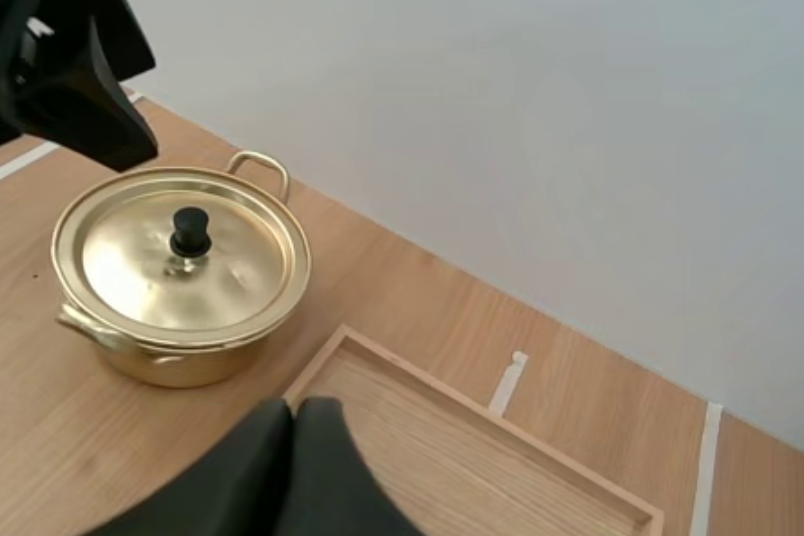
Q: distance between the lid @ x=181, y=258 and the wooden tray @ x=531, y=520? Write numbers in words.
Answer:
two hundred eighty-nine millimetres
Check whether the lid measures more than 100 millimetres from side to side. (Y/N)
Answer:
Y
depth from camera for the wooden tray
Write numbers in words.
Answer:
four hundred sixty-two millimetres
How far is the lid from where the picture was taken? Write numbers in words.
Answer:
four hundred sixty-four millimetres
